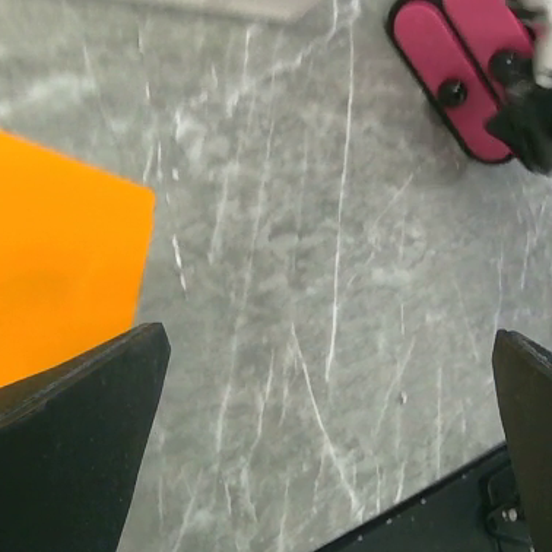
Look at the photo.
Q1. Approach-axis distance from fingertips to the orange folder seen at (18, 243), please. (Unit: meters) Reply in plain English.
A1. Along the tool axis, the orange folder seen at (18, 243) sits beyond the tool tip by 0.110 m.

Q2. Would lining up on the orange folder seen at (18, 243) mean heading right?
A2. no

